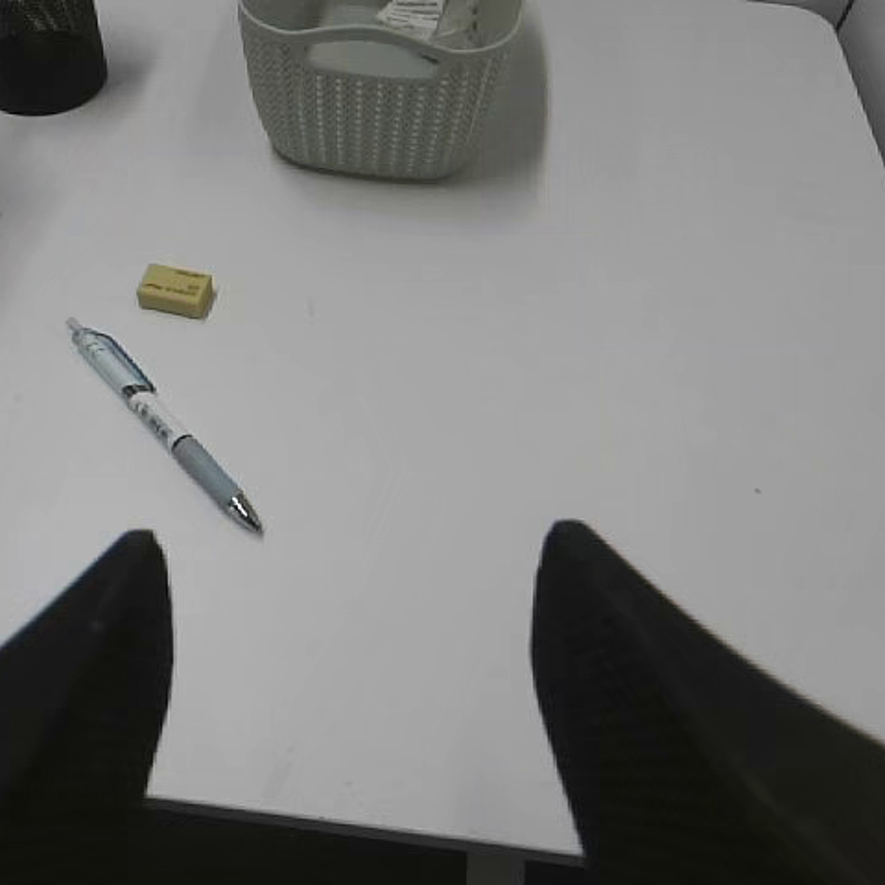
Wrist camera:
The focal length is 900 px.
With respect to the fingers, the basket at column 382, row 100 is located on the right.
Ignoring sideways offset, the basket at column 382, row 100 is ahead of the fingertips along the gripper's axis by 15 inches.
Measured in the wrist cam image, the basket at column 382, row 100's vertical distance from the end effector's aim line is 1 inch up.
